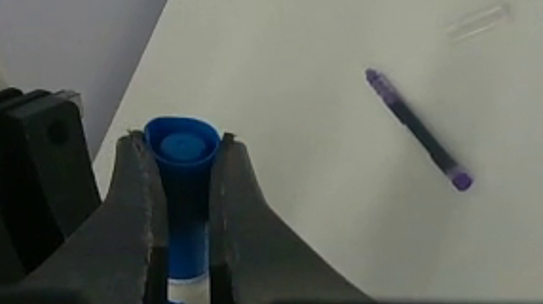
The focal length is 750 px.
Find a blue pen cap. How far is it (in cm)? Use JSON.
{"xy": [183, 143], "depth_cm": 14.2}
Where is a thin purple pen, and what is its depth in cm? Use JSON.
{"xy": [380, 84], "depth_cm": 48.7}
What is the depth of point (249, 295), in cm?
7.6
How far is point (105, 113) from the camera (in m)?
0.78
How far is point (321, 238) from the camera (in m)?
0.48
